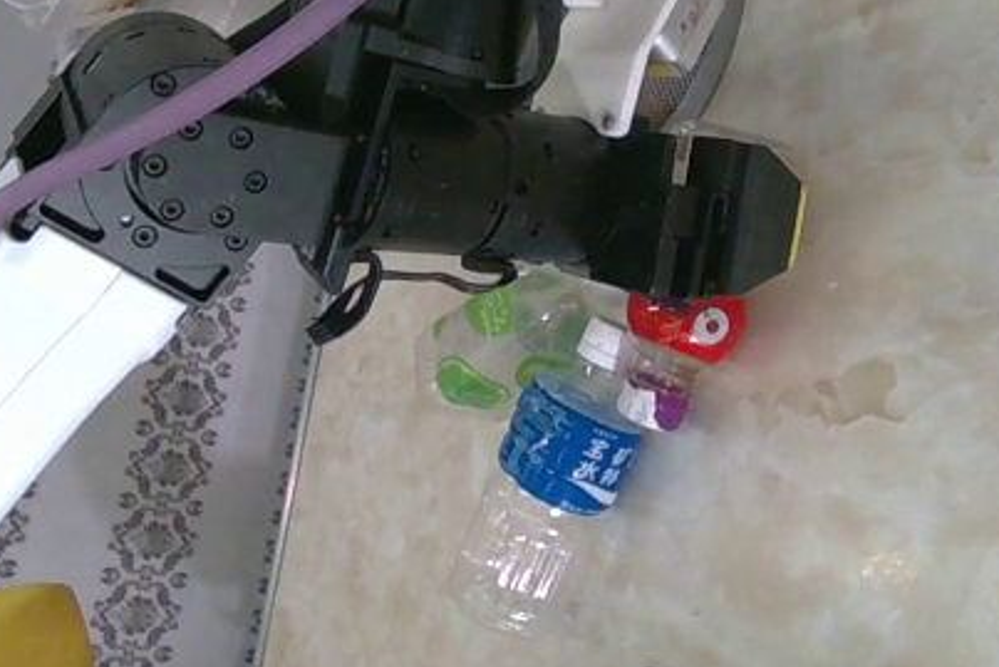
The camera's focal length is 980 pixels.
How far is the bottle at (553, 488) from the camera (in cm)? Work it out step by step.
Actual size ≈ 15.9 cm
Endpoints: (500, 628), (614, 329)
Size in pixels = √((614 − 500)² + (628 − 329)²) = 320 px
Depth = focal length × actual size / size in pixels = 980 × 15.9 / 320 = 48.7 cm
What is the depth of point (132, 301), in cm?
27.6
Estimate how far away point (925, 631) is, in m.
0.363
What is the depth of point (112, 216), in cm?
26.0
